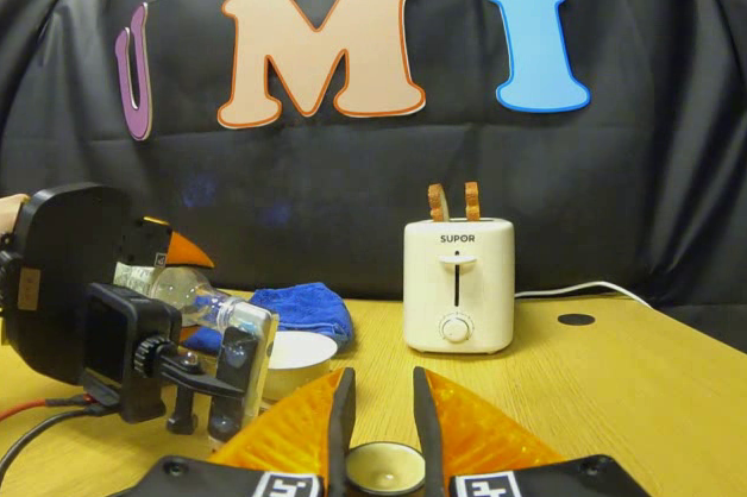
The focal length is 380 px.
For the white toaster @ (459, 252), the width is 0.13 m.
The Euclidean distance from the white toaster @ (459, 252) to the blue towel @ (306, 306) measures 0.24 m.
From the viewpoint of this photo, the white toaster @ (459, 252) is 0.40 m away.
